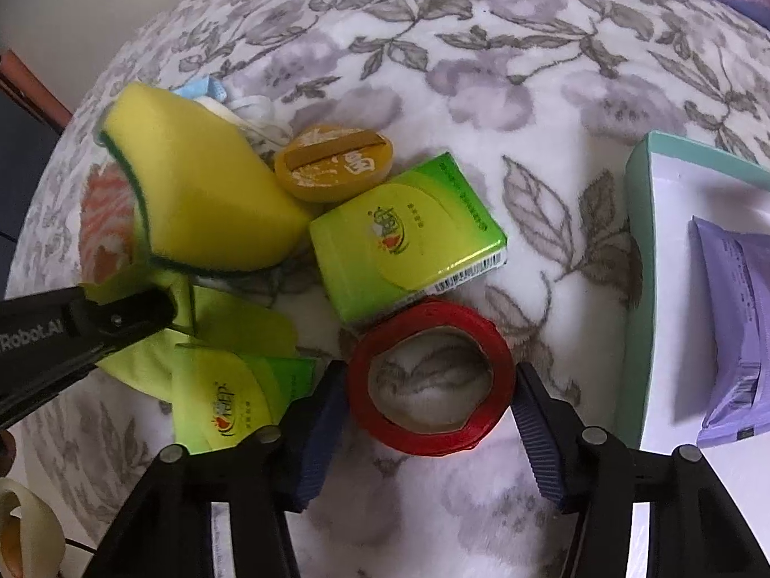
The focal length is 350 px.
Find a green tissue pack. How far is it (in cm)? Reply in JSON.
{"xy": [410, 240], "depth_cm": 11.8}
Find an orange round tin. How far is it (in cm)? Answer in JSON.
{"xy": [334, 161], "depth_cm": 13.2}
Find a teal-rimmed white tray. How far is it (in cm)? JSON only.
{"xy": [640, 229], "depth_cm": 11.3}
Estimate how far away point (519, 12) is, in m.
0.177
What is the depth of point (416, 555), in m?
0.107
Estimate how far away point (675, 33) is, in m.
0.159
